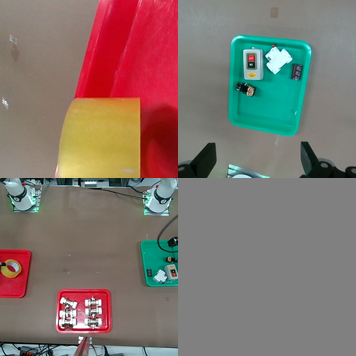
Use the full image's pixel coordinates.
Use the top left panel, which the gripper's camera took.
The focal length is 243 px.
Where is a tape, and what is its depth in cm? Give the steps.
Position in the image: (99, 170)
Endpoints: (56, 172), (140, 171)
Apparent size = sqrt((140 - 56)**2 + (172 - 171)**2) = 84 px
Actual size ~ 5.0 cm
Distance = focal length * actual size / apparent size = 243 * 5.0 / 84 = 14.5 cm
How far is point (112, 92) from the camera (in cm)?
26.4
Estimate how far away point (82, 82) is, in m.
0.252
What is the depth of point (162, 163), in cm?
22.2
